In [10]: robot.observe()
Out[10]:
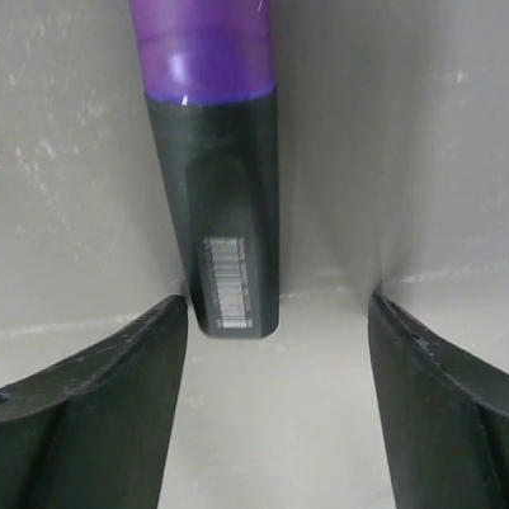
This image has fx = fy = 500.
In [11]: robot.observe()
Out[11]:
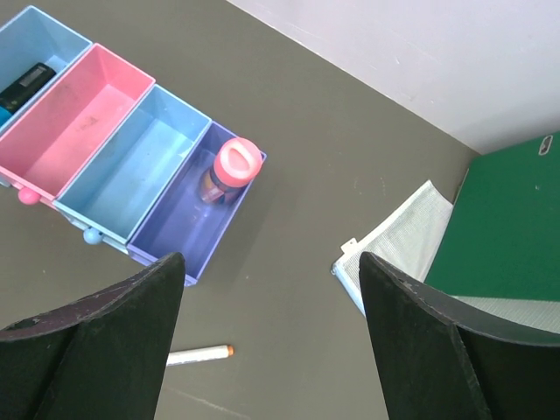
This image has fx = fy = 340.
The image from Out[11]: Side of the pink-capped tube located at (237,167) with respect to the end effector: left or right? Left.
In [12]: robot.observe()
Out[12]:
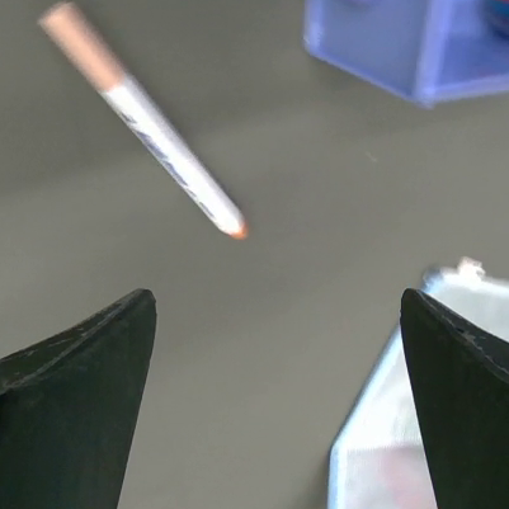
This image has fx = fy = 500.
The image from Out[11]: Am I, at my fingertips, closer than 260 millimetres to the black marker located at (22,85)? No.
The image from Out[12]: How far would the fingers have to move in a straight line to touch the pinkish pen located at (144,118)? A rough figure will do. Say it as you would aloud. Ninety-eight millimetres.
